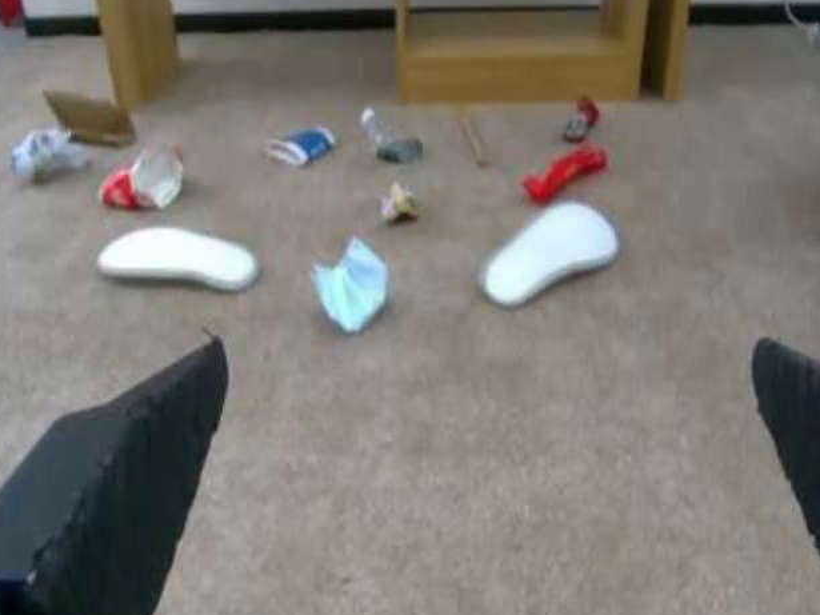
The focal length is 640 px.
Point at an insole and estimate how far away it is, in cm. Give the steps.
Location: (156, 251)
Edges: (176, 279), (182, 230)
Size in the image = sqrt((182 - 176)**2 + (279 - 230)**2) = 49 px
Real size ~ 7.7 cm
Distance = focal length * real size / size in the image = 640 * 7.7 / 49 = 100.6 cm
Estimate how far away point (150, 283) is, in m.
1.00
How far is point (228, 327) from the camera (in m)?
0.92
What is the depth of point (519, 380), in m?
0.82
